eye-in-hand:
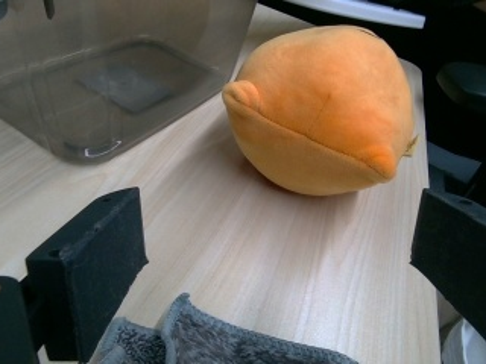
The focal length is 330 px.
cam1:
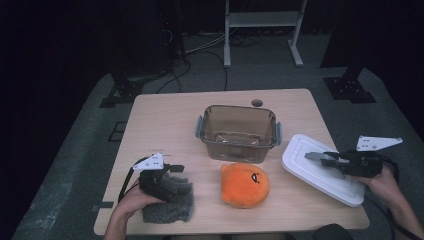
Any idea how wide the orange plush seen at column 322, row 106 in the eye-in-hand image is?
4.7 inches
